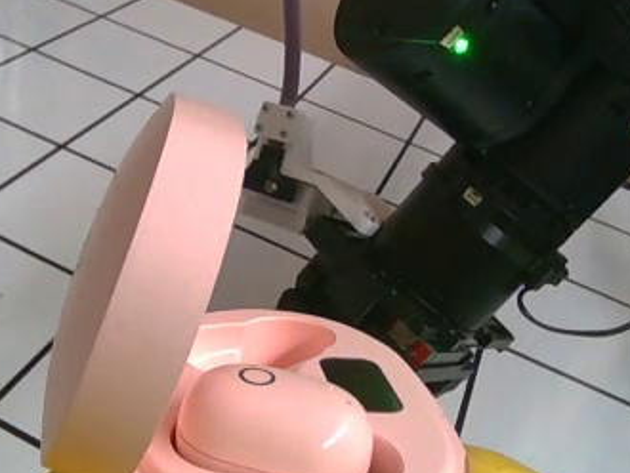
Quick one: depth of pixel (474,197)? Reply in plain English.
Answer: Estimated at 27.8 cm.
Need the farther of pixel (588,229) and pixel (272,124) from the camera. Reply in plain English.
Answer: Looks like pixel (588,229).
I'm wondering how far pixel (545,353) is from pixel (272,124). Reply in plain English.
Answer: Around 23.9 cm, point to point.
What's the range from the camera to pixel (71,109)? Reply in plain English.
Answer: Maybe 53.9 cm.
